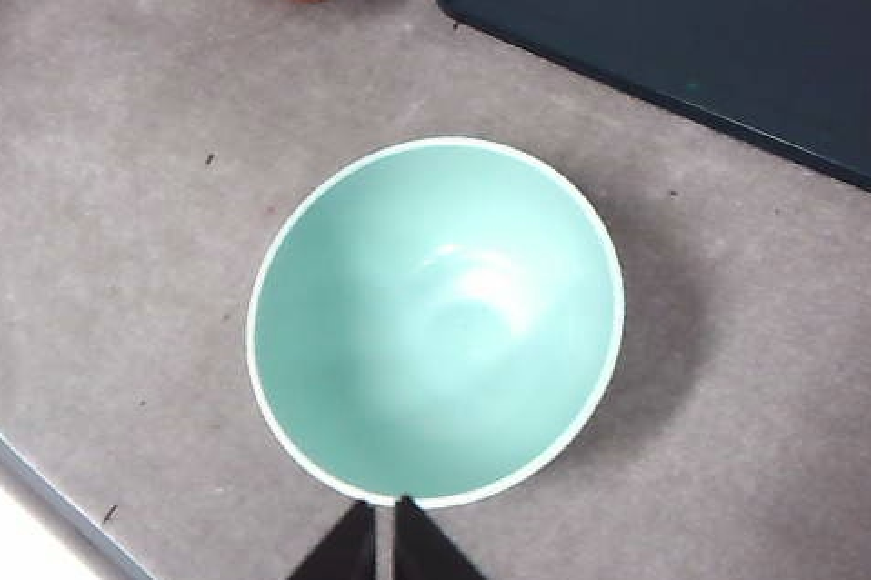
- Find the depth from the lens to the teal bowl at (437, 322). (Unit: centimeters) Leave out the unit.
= 30.3
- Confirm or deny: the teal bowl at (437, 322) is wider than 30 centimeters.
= no
